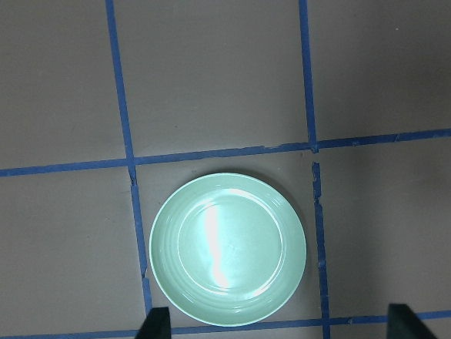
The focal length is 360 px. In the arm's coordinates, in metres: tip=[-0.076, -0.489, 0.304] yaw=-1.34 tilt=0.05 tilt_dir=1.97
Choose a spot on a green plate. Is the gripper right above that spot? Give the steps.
Green plate: at (228, 246)
Going straight down, the gripper lands at: (270, 202)
Gap right in the picture ~ -0.056 m
Gap up in the picture ~ -0.061 m
Picture right, in the arm's axes = (cos(yaw), sin(yaw)) = (cos(-1.34), sin(-1.34)) = (0.229, -0.973)
Picture up, in the arm's axes = (-sin(yaw), cos(yaw)) = (0.973, 0.229)
Move = gap right * picture right + gap up * picture up = -0.056 * (0.229, -0.973) + (-0.061) * (0.973, 0.229) = (-0.072, 0.041) m
Target = tip + move = (-0.076, -0.489) + (-0.072, 0.041) = (-0.148, -0.448) m
Distance to move = sqrt((-0.072)**2 + 0.041**2) = 0.083 m
Lined up (within 0.02 m)? 0.083 >= 0.02, so no
